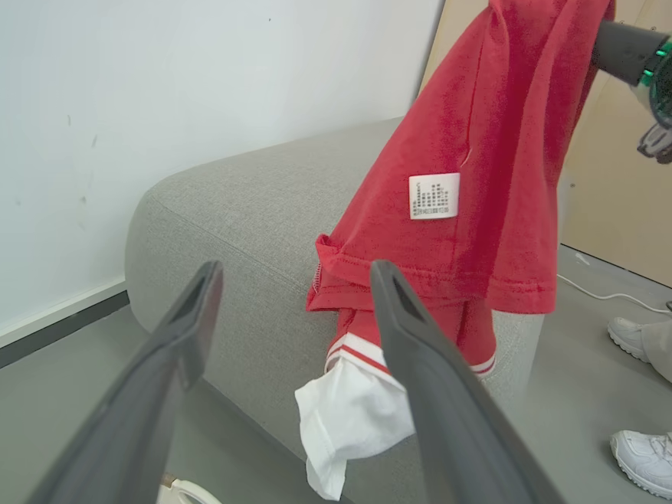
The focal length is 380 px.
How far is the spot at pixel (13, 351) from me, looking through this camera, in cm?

52.1 cm.

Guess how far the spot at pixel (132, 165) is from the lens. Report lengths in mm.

Somewhere near 592 mm.

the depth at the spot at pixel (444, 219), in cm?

The depth is 24.7 cm.

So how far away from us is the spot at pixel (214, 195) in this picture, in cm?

The camera is 47.7 cm from the spot at pixel (214, 195).

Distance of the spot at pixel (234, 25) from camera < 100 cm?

Yes

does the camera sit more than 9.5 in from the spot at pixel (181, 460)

Yes

